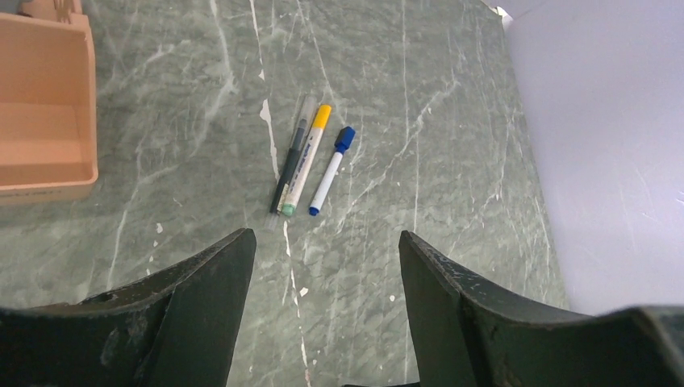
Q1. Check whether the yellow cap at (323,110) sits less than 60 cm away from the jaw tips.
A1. Yes

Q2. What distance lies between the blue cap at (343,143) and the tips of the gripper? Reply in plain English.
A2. The distance from the fingertips to the blue cap at (343,143) is 21.8 cm.

